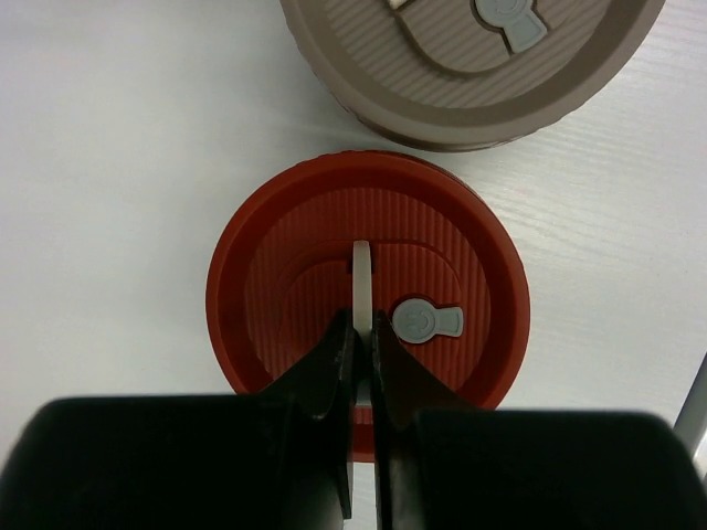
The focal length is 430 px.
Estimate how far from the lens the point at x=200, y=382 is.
232 mm.
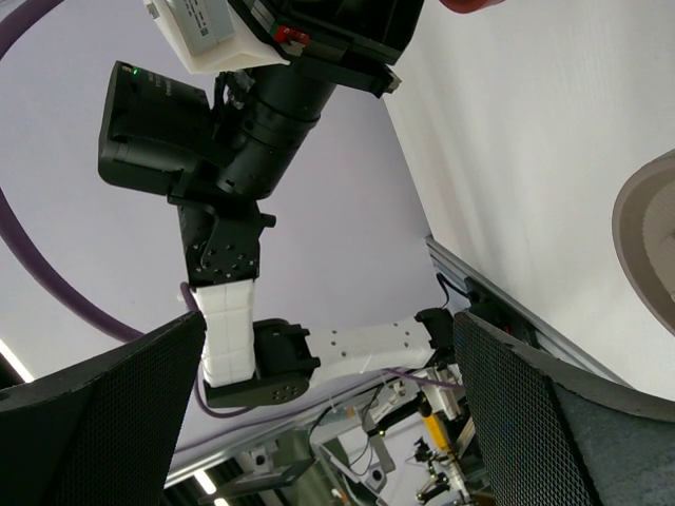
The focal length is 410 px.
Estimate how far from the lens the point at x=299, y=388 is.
504 mm.
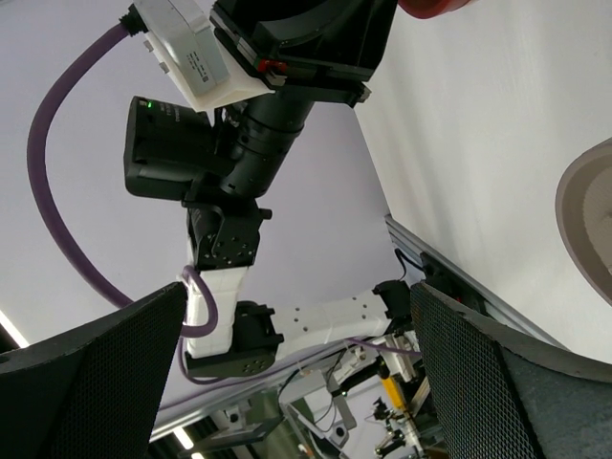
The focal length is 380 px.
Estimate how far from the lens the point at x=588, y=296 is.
333 mm.
